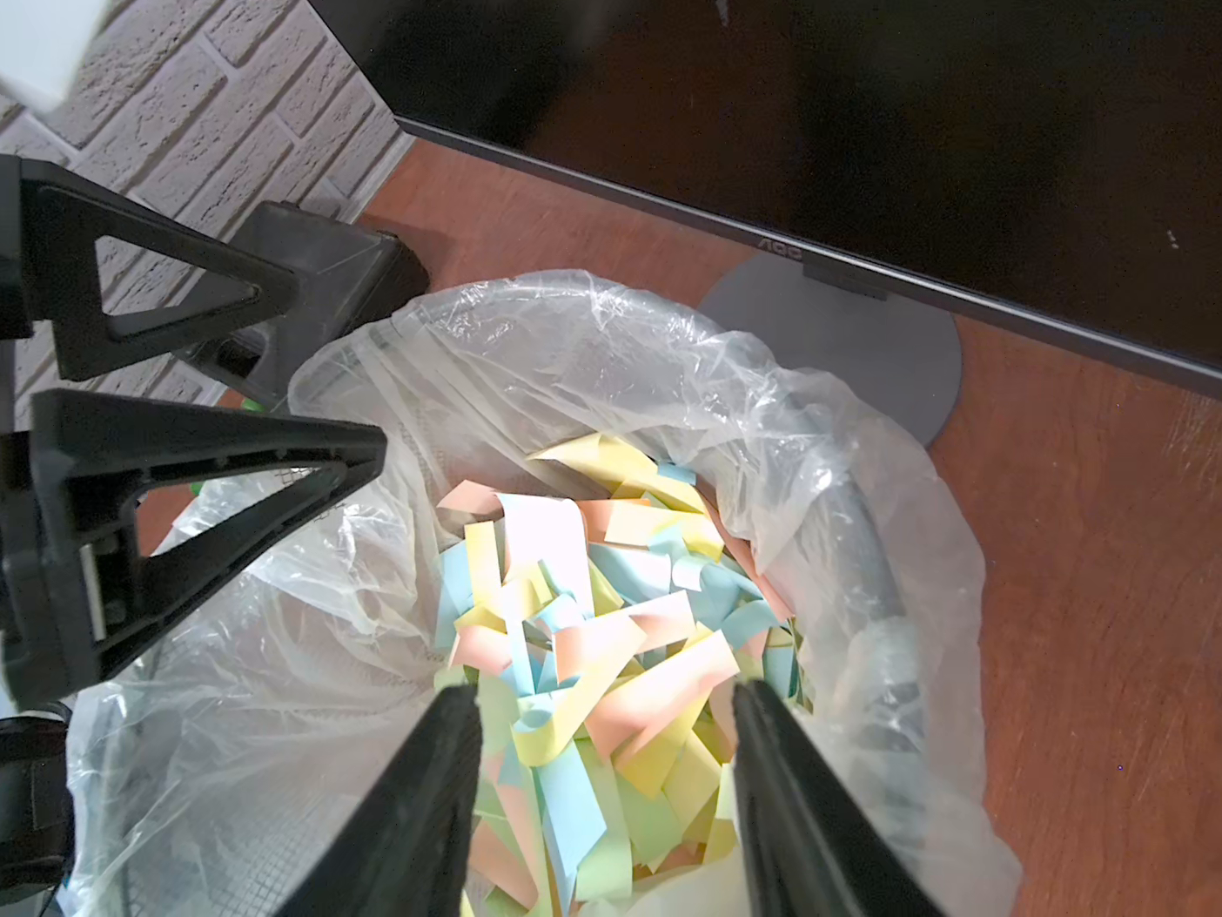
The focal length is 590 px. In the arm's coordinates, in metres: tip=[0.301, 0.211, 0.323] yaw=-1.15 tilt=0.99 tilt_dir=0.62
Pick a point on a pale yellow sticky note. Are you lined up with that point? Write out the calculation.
Pale yellow sticky note: pixel (545, 730)
Going straight down, the gripper lands at: (755, 725)
Offset right in the picture ≈ -0.074 m
Offset up in the picture ≈ -0.003 m
Picture right, in the arm's axes = (cos(yaw), sin(yaw)) = (cos(-1.15), sin(-1.15)) = (0.408, -0.913)
Picture up, in the arm's axes = (-sin(yaw), cos(yaw)) = (0.913, 0.408)
Move = offset right * picture right + offset up * picture up = -0.074 * (0.408, -0.913) + (-0.003) * (0.913, 0.408) = (-0.033, 0.066) m
Target = tip + move = (0.301, 0.211) + (-0.033, 0.066) = (0.268, 0.277) m
Distance to move = sqrt((-0.033)^2 + 0.066^2) = 0.074 m
Lined up (within 0.02 m)? 0.074 >= 0.02, so no
